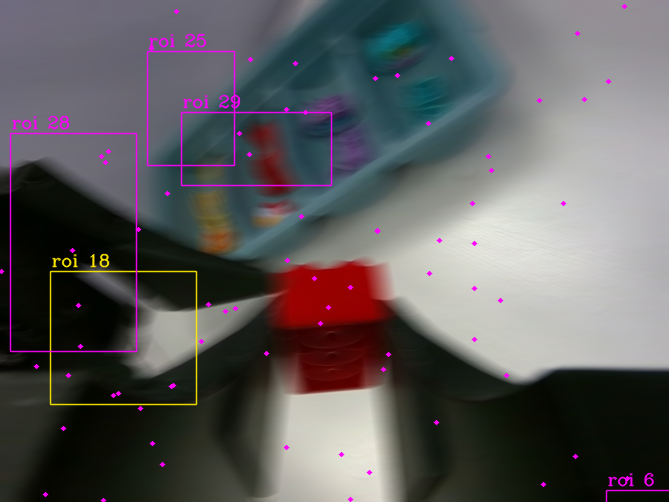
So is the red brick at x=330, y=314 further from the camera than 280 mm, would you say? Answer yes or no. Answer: no
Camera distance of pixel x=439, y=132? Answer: 384 mm
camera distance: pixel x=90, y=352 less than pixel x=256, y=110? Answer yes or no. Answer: yes
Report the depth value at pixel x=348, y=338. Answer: 128 mm
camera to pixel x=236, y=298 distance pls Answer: 216 mm
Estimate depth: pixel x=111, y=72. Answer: 625 mm
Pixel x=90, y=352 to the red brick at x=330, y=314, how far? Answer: 131 mm
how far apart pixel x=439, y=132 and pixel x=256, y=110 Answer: 358 mm
